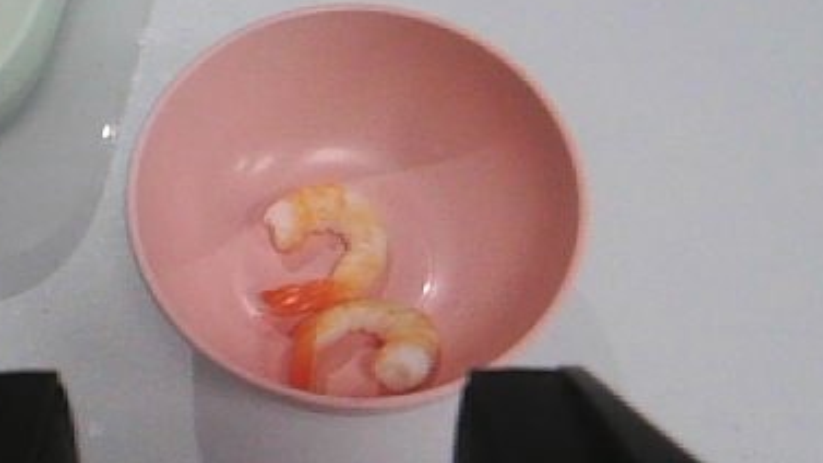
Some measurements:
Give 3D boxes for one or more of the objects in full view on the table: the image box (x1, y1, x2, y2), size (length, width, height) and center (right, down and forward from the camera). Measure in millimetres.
1. pink bowl: [127, 4, 585, 413], [130, 118, 60], [-19, -5, 345] mm

